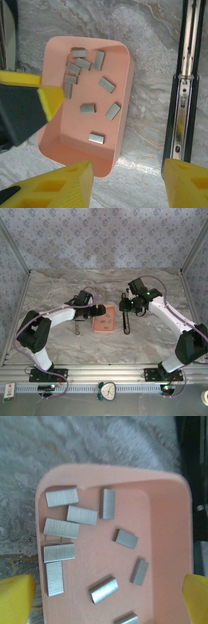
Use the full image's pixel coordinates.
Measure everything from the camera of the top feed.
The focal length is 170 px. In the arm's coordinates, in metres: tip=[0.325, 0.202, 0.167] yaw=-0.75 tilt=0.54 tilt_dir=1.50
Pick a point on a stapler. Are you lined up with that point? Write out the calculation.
Stapler: pixel (186, 86)
Spot straight below the gripper: (165, 127)
Gap right in the picture ≈ 0.027 m
Gap up in the picture ≈ 0.051 m
Picture right, in the arm's axes = (cos(yaw), sin(yaw)) = (cos(-0.75), sin(-0.75)) = (0.732, -0.682)
Picture up, in the arm's axes = (-sin(yaw), cos(yaw)) = (0.682, 0.732)
Move = gap right × picture right + gap up × picture up = 0.027 × (0.732, -0.682) + 0.051 × (0.682, 0.732) = (0.055, 0.019) m
New position = tip + move = (0.325, 0.202) + (0.055, 0.019) = (0.380, 0.221) m
Distance to move = √(0.055² + 0.019²) = 0.058 m
Lined up (within 0.02 m)? 0.058 ≥ 0.02, so no
